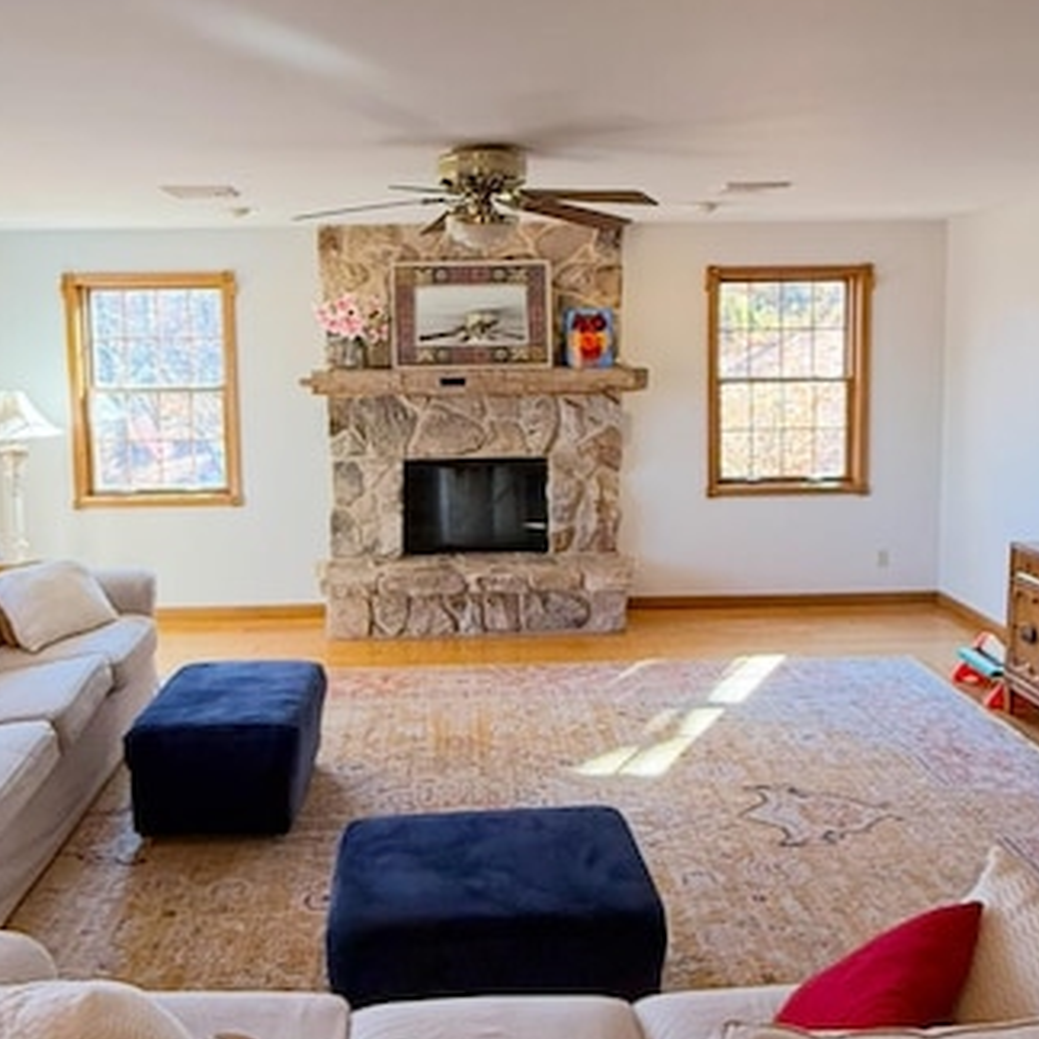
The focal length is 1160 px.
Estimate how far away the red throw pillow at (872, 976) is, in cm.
191.7
